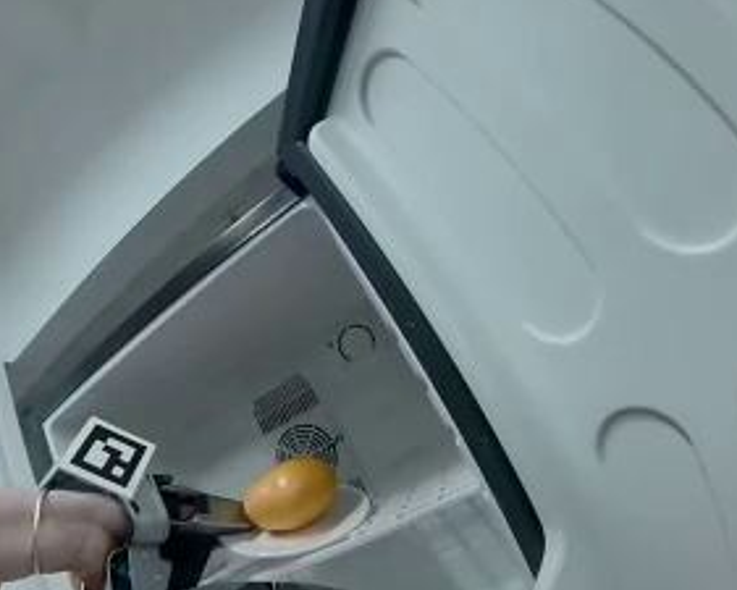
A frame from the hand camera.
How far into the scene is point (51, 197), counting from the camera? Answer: 157.4 centimetres.
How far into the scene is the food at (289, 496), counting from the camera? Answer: 31.3 centimetres.
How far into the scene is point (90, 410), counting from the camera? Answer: 34.0 centimetres.
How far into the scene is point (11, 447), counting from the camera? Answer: 116.3 centimetres.
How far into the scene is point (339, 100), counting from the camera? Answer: 21.2 centimetres.
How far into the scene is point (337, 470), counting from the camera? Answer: 44.3 centimetres.
